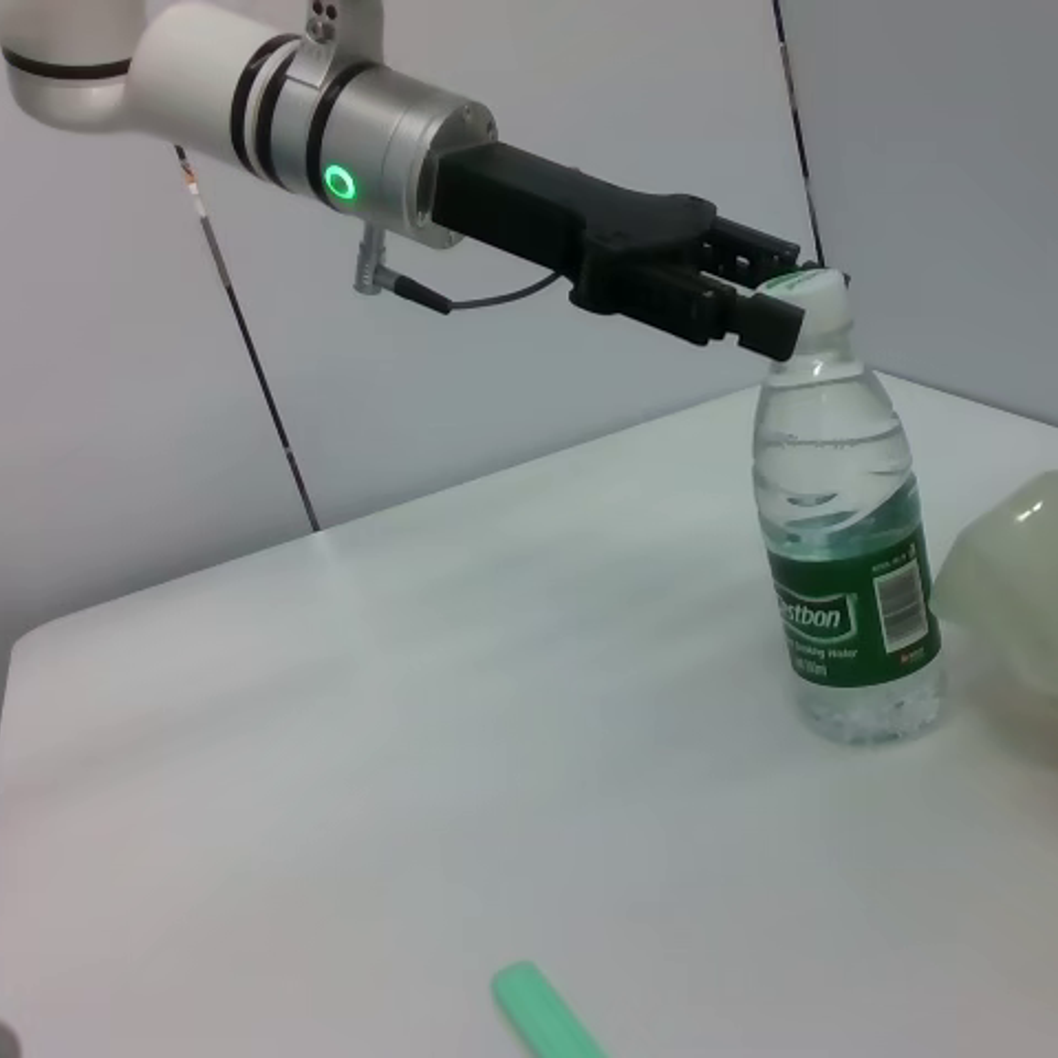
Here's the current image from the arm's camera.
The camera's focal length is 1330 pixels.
Input: Estimate the bottle at <849, 552>'s real width, not how big it looks in the image.
Output: 0.06 metres.
Input: I'm curious how long the bottle at <849, 552> is.
Output: 0.18 metres.
Input: distance camera the bottle at <849, 552>
Output: 0.47 metres.
